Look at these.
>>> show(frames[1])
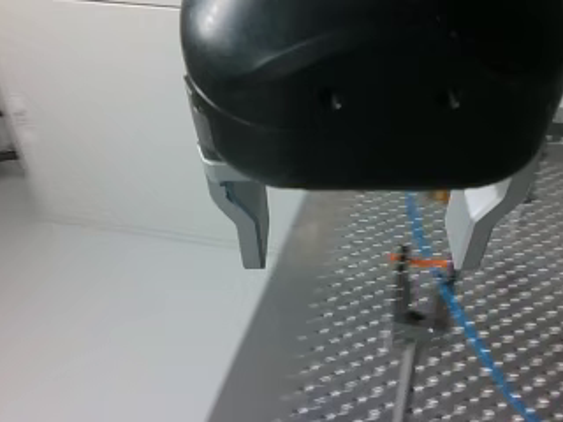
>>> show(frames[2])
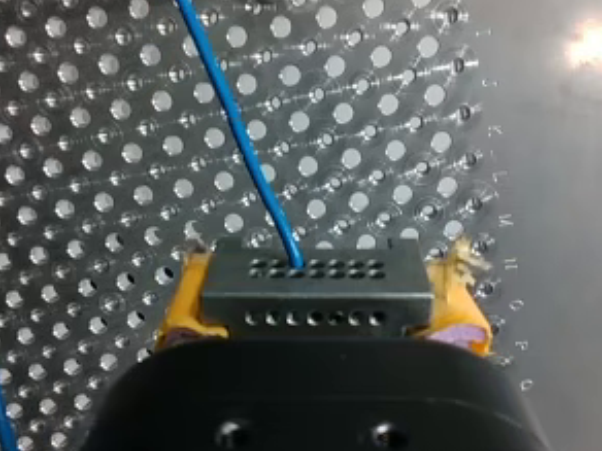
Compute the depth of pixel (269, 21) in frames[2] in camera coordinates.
0.272 m

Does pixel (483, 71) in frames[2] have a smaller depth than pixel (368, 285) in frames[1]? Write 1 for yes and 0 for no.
1

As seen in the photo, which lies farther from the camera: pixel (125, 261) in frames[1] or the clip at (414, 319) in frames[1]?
Pixel (125, 261) in frames[1]

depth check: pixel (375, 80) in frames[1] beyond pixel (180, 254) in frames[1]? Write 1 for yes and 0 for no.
0

